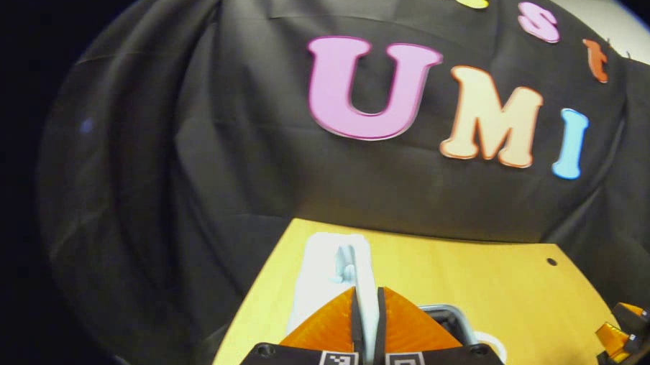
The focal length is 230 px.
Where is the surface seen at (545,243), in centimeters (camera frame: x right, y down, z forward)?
(89.4, 28.0, 58.9)

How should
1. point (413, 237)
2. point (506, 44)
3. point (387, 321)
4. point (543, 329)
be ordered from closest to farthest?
point (387, 321) < point (543, 329) < point (506, 44) < point (413, 237)

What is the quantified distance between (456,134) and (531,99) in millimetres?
286

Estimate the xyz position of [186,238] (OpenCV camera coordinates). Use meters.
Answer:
(-0.471, 0.192, 0.645)

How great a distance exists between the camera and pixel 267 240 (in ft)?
2.467

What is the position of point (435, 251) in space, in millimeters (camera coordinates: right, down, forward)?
(324, 237, 601)

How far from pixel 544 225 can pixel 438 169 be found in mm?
565

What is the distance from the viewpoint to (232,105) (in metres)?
0.574

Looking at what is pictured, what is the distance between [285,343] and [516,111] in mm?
716

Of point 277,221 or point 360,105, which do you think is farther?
point 277,221

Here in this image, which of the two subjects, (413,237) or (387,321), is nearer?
(387,321)

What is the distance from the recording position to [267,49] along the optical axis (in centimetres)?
48.8

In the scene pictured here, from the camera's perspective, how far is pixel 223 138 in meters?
0.624

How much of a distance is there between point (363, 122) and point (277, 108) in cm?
22.5

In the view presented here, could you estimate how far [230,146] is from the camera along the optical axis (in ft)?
2.083

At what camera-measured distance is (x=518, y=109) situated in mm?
437

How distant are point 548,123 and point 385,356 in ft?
2.600

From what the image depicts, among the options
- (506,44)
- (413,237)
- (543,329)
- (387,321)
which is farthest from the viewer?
(413,237)

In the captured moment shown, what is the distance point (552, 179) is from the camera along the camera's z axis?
486 mm

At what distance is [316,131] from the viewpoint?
0.573m

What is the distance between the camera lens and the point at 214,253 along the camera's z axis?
76.2cm

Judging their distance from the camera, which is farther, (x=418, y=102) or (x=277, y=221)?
(x=277, y=221)

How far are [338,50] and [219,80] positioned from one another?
33.6 centimetres
